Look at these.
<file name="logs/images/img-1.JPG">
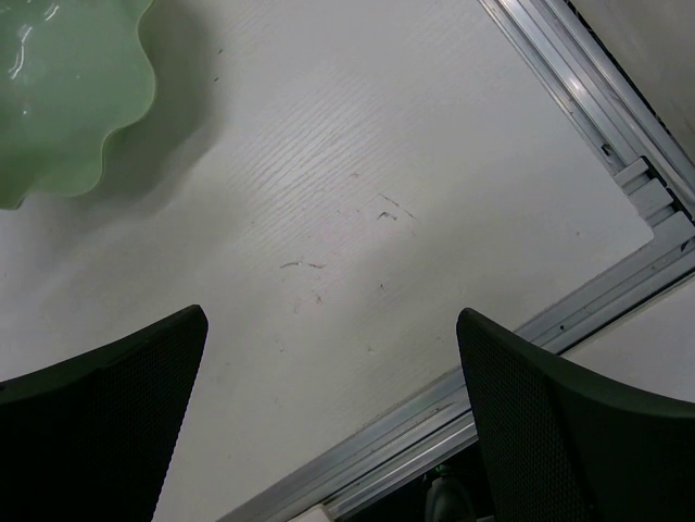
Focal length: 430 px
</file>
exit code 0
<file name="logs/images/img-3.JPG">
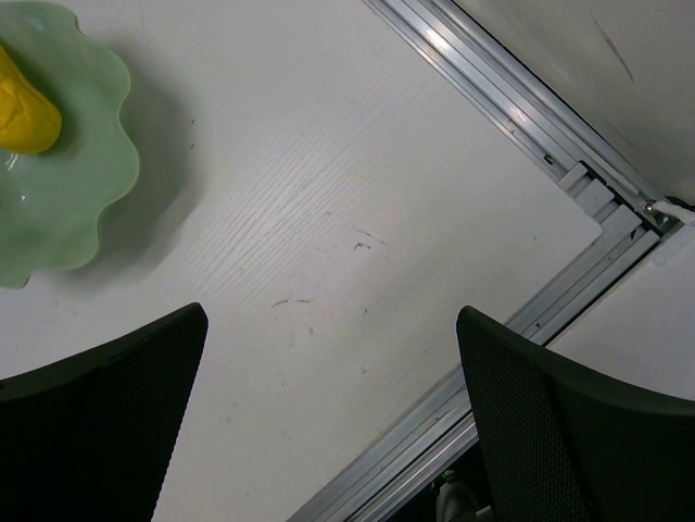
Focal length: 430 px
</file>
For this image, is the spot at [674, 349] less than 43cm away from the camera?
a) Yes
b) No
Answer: a)
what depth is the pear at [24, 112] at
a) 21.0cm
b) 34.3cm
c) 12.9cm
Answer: b)
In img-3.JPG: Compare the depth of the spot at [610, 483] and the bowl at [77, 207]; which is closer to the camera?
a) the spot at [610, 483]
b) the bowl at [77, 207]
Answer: a)
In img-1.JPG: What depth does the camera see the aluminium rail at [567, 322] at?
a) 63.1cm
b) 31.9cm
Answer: b)
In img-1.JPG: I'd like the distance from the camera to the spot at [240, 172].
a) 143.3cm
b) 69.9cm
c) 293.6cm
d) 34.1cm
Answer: d)
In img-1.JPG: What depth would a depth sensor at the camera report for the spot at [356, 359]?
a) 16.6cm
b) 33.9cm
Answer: b)
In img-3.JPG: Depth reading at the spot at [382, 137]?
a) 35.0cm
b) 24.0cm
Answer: a)
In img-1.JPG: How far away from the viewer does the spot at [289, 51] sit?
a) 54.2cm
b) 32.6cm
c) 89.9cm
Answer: b)
